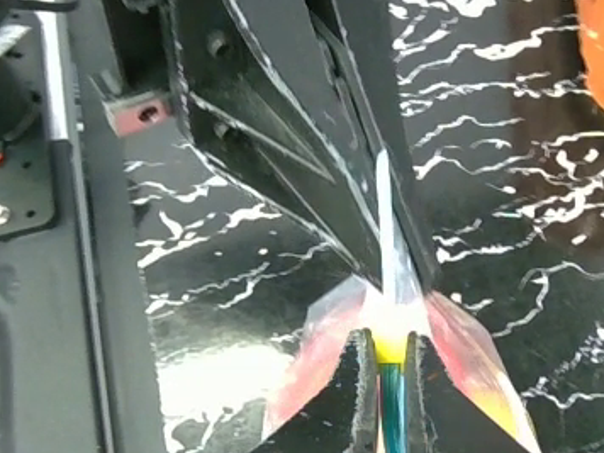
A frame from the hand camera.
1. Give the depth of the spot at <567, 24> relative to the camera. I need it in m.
It's about 0.513 m away.
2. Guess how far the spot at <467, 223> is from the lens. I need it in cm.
Around 44.7 cm.
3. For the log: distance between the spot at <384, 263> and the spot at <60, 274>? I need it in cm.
35.8 cm
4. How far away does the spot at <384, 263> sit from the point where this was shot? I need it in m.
Depth: 0.156 m.
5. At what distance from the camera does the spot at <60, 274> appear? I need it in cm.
Maybe 46.6 cm.
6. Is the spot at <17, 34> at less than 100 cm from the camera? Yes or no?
Yes.
